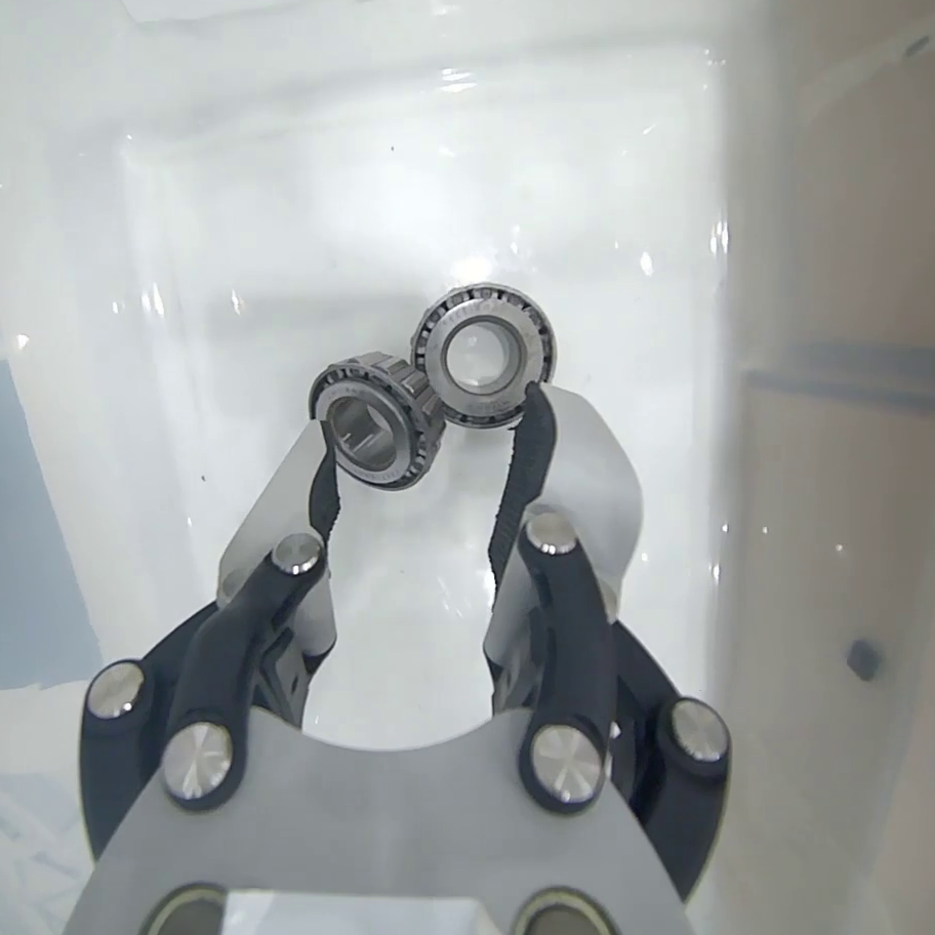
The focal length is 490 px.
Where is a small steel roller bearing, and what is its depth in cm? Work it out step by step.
Location: (381, 409)
Endpoints: (348, 359), (417, 481)
Size in pixels = √((417 − 348)² + (481 − 359)²) = 140 px
Actual size ≈ 3.6 cm
Depth = focal length × actual size ÷ size in pixels = 490 × 3.6 ÷ 140 = 12.6 cm
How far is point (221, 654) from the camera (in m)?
0.07
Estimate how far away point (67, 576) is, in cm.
17.1
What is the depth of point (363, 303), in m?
0.14
